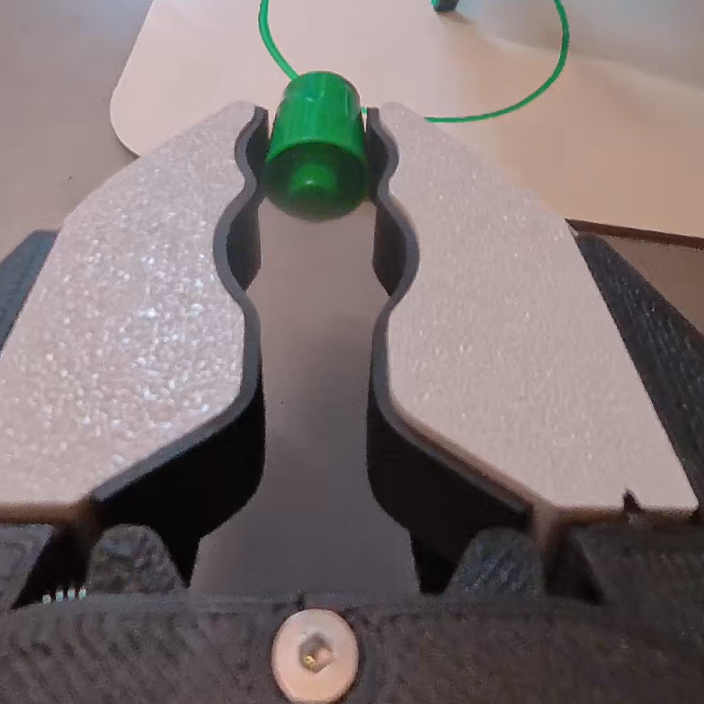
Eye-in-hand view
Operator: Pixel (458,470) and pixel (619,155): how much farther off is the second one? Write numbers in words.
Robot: twelve centimetres
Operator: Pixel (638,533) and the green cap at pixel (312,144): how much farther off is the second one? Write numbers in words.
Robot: four centimetres
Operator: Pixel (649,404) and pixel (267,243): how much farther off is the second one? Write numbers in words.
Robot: eleven centimetres
